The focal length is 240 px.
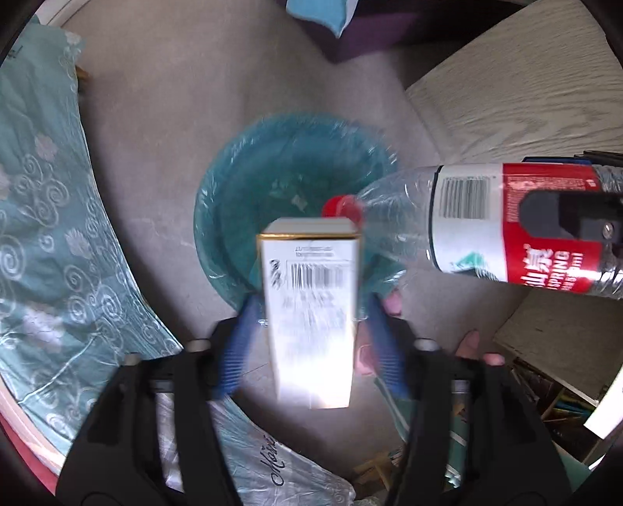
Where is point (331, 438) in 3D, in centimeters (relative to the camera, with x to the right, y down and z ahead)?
(6.3, 68.4, 63.1)

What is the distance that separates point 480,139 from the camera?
0.358 metres

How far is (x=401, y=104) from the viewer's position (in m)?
0.493

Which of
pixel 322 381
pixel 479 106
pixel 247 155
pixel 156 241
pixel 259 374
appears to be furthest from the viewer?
pixel 259 374

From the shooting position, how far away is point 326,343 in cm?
9.1

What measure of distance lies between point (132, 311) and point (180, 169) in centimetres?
31.0

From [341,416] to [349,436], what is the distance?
5.56 inches

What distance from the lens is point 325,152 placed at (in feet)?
0.943

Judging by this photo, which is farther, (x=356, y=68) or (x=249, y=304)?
(x=356, y=68)

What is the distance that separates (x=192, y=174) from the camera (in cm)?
45.1

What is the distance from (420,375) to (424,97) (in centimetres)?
57.8

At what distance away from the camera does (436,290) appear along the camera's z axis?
1.912 feet

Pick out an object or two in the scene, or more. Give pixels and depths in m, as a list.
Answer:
- teal-lined bin [233,187]: 0.292 m
- box [312,308]: 0.090 m

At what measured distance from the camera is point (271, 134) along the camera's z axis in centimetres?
23.5

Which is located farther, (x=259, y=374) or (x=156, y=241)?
(x=259, y=374)

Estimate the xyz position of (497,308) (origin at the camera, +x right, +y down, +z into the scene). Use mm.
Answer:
(662, 231, 649)

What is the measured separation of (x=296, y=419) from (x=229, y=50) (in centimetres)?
103.8

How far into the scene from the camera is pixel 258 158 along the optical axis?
0.285 m
